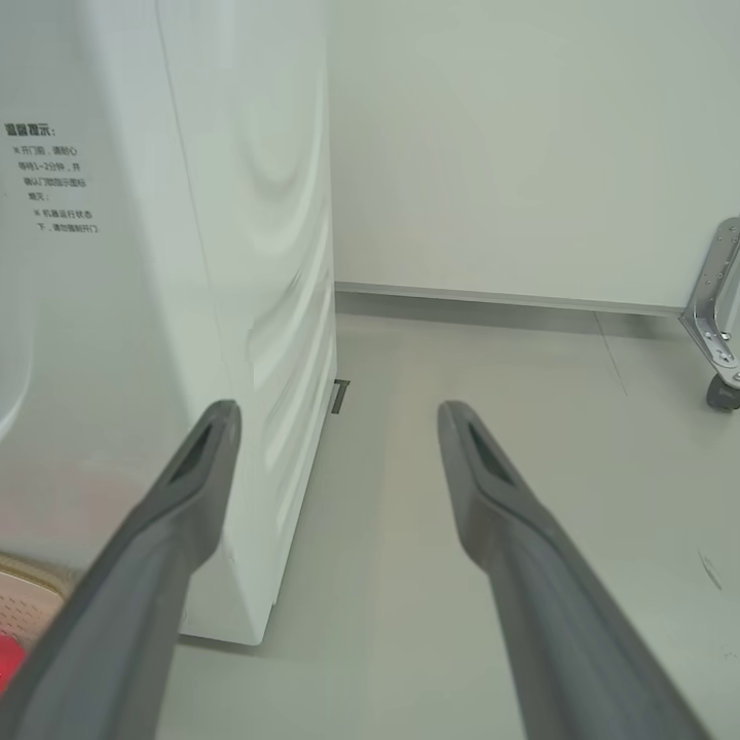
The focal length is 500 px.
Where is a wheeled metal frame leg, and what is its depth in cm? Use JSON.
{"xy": [724, 250], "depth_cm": 72.5}
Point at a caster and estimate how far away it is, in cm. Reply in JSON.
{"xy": [724, 397], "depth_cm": 69.2}
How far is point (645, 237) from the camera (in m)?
0.739
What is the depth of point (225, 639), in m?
0.458
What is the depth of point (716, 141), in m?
0.644
